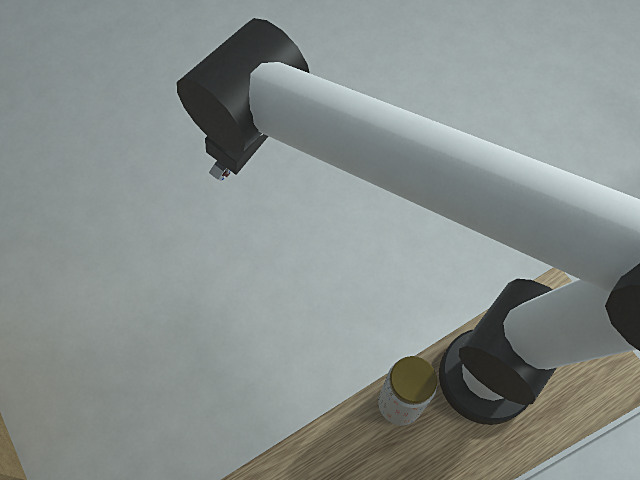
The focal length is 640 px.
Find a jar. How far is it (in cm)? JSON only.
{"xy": [407, 390], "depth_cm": 82.1}
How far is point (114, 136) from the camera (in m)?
2.113
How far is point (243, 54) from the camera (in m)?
0.708
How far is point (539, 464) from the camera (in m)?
0.920
